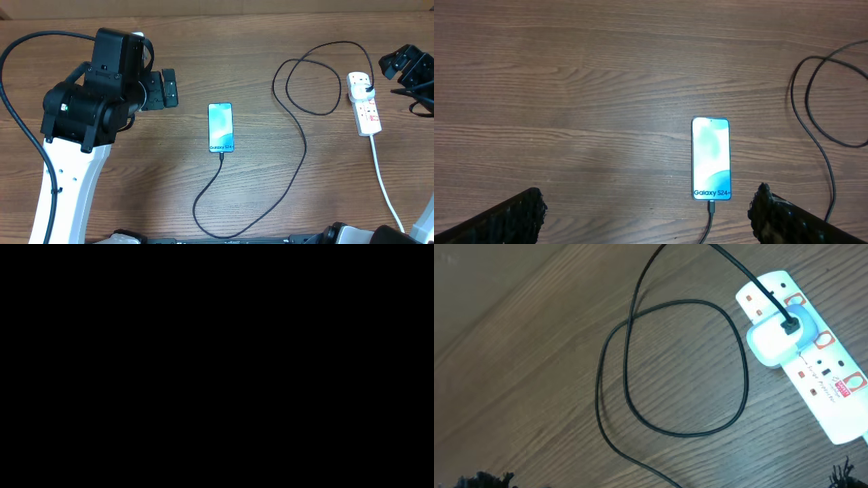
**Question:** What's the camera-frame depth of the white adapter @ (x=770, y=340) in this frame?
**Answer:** 0.348 metres.

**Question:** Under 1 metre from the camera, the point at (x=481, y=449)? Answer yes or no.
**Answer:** Yes.

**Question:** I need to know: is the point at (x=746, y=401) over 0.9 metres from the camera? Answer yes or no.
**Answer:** No.

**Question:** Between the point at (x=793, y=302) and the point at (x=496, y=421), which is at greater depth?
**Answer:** The point at (x=496, y=421).

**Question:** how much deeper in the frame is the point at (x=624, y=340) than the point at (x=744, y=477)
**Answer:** 0.104 metres.

